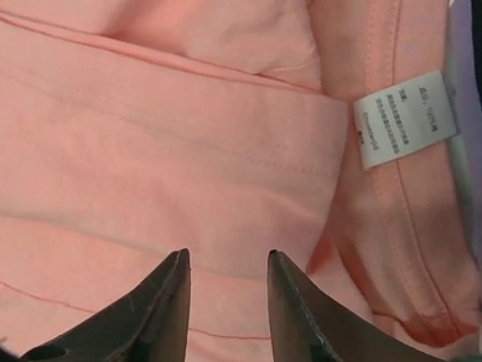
**Question:** Can you tell me if the pink cloth @ (x=127, y=97) is right or left of the white label @ (x=399, y=120) in this shot?
[A] left
[B] right
**Answer:** [A] left

**Question:** For grasp planning: is the width of the white label @ (x=399, y=120) more than 1.7 inches?
[A] Yes
[B] No
**Answer:** [B] No

